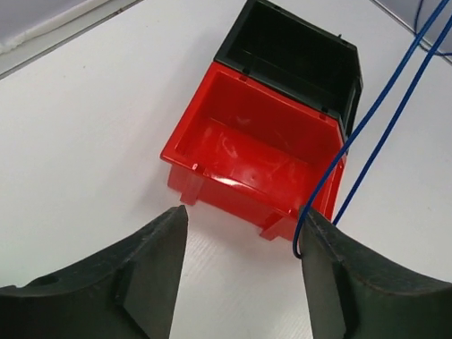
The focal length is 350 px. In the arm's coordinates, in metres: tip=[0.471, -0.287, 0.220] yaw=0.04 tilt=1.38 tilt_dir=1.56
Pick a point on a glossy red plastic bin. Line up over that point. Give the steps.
Glossy red plastic bin: at (249, 151)
Where the gripper would land: (190, 289)
Error right in the image ≈ 0.054 m
Error up in the image ≈ 0.154 m
Image right, in the arm's axes = (cos(yaw), sin(yaw)) = (cos(0.04), sin(0.04)) = (0.999, 0.040)
Image up, in the arm's axes = (-sin(yaw), cos(yaw)) = (-0.040, 0.999)
Move = error right * image right + error up * image up = 0.054 * (0.999, 0.040) + 0.154 * (-0.040, 0.999) = (0.048, 0.156) m
Target = tip + move = (0.471, -0.287) + (0.048, 0.156) = (0.519, -0.131) m
Length of the move = sqrt(0.048^2 + 0.156^2) = 0.163 m
Lined up to begin with (within 0.02 m)? 0.163 >= 0.02, so no
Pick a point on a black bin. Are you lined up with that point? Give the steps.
Black bin: at (304, 62)
Where the gripper would land: (190, 289)
Error right in the image ≈ 0.118 m
Error up in the image ≈ 0.277 m
Image right, in the arm's axes = (cos(yaw), sin(yaw)) = (cos(0.04), sin(0.04)) = (0.999, 0.040)
Image up, in the arm's axes = (-sin(yaw), cos(yaw)) = (-0.040, 0.999)
Move = error right * image right + error up * image up = 0.118 * (0.999, 0.040) + 0.277 * (-0.040, 0.999) = (0.107, 0.281) m
Target = tip + move = (0.471, -0.287) + (0.107, 0.281) = (0.578, -0.006) m
Length of the move = sqrt(0.107^2 + 0.281^2) = 0.301 m
Lined up (within 0.02 m)? 0.301 >= 0.02, so no
